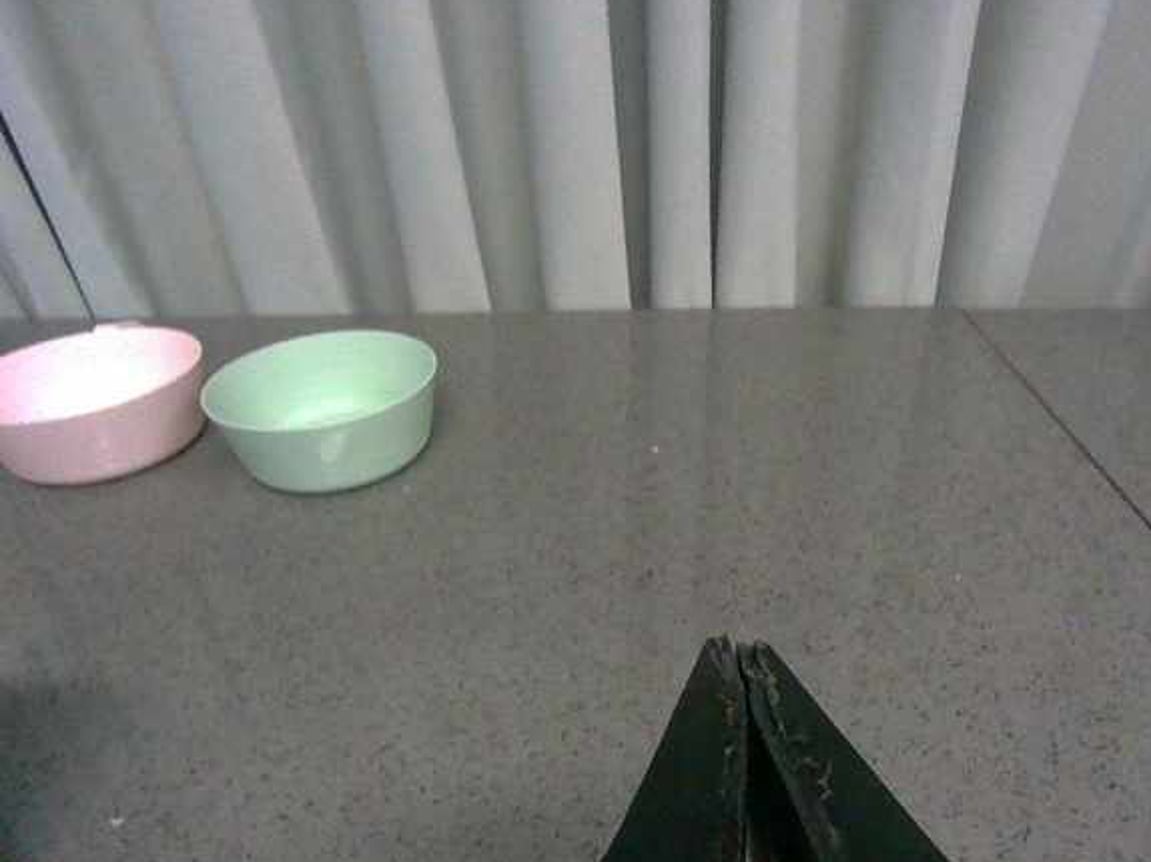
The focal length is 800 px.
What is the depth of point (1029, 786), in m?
0.260
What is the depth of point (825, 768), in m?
0.073
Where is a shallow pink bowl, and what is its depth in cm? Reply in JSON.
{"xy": [61, 429], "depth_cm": 39.1}
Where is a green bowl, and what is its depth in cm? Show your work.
Position in the image: (345, 429)
Endpoints: (219, 428), (431, 397)
Size in the image = sqrt((431 - 219)**2 + (428 - 397)**2) = 214 px
Actual size ~ 10.1 cm
Depth = focal length * actual size / size in the image = 800 * 10.1 / 214 = 37.8 cm
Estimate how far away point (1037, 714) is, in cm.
28.6
